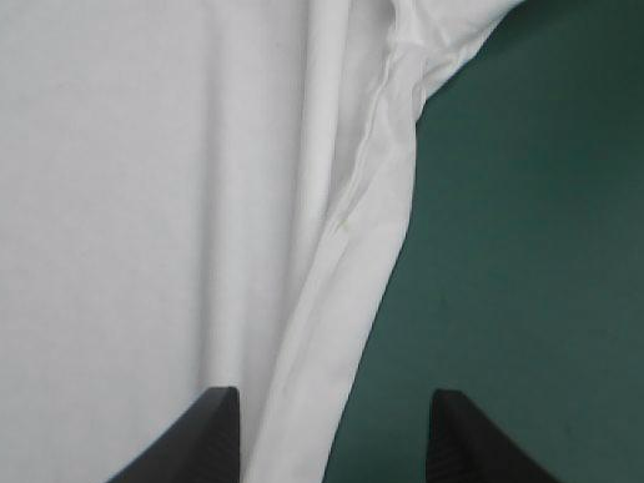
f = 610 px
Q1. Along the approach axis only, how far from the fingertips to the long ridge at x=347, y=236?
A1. ~7.3 inches

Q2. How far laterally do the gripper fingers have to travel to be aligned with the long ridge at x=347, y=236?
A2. right: 0.3 inches

